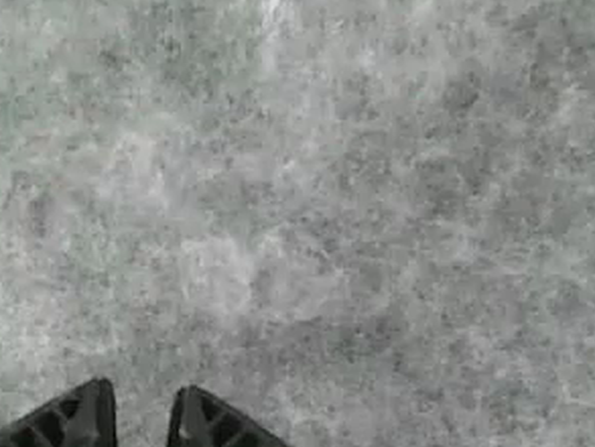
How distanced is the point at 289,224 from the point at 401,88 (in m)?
0.03

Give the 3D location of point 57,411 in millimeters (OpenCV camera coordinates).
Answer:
(-31, 25, 116)

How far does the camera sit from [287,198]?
0.471 feet

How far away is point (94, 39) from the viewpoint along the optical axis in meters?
0.14

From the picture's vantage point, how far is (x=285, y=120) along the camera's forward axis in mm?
145

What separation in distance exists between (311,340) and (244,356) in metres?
0.01

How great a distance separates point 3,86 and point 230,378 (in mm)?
57

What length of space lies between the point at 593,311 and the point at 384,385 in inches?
1.40

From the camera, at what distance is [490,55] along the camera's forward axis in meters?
0.15

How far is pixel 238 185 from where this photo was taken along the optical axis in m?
0.14

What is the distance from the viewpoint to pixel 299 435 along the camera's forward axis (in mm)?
138

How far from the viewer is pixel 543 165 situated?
0.500ft

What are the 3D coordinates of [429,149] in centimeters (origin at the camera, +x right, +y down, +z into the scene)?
(2.1, -1.2, 14.9)

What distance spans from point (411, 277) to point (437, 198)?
13 millimetres

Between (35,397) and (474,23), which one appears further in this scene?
(474,23)

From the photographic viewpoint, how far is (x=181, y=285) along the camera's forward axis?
0.454 ft

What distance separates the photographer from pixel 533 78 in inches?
6.07

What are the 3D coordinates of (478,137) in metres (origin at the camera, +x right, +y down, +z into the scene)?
(0.028, -0.014, 0.151)

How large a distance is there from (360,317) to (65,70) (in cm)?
6.0
